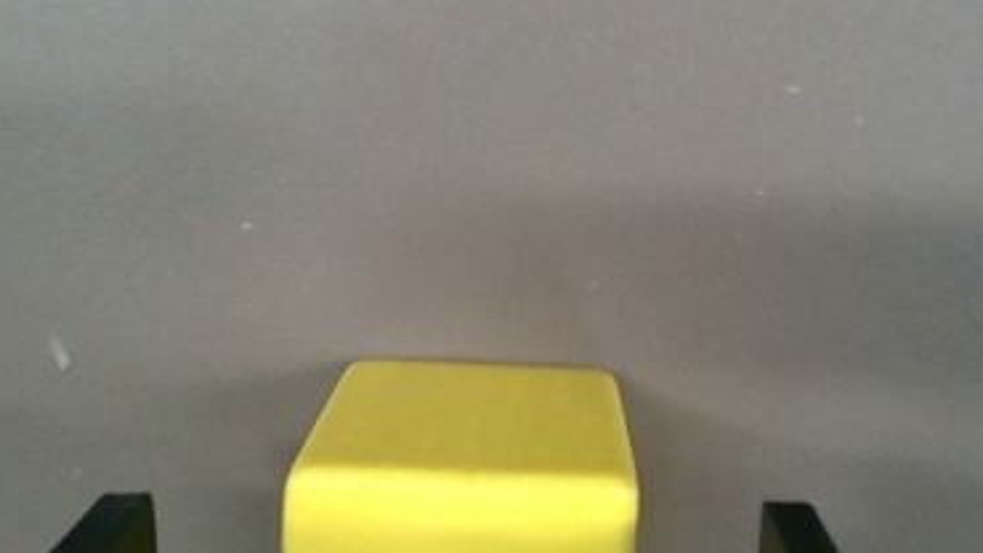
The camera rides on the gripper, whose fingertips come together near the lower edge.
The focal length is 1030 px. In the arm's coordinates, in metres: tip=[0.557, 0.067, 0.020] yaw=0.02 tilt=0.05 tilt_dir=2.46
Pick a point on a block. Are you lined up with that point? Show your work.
Block: pixel (460, 506)
Spot straight below the gripper: (467, 527)
Error right in the picture ≈ 0.001 m
Error up in the picture ≈ 0.011 m
Picture right, in the arm's axes = (cos(yaw), sin(yaw)) = (cos(0.02), sin(0.02)) = (1.000, 0.020)
Picture up, in the arm's axes = (-sin(yaw), cos(yaw)) = (-0.020, 1.000)
Move = error right · picture right + error up · picture up = 0.001 · (1.000, 0.020) + 0.011 · (-0.020, 1.000) = (0.001, 0.011) m
Goal = tip + move = (0.557, 0.067) + (0.001, 0.011) = (0.558, 0.078) m
Length of the move = √(0.001² + 0.011²) = 0.011 m
Lined up (within 0.02 m)? 0.011 < 0.02, so yes
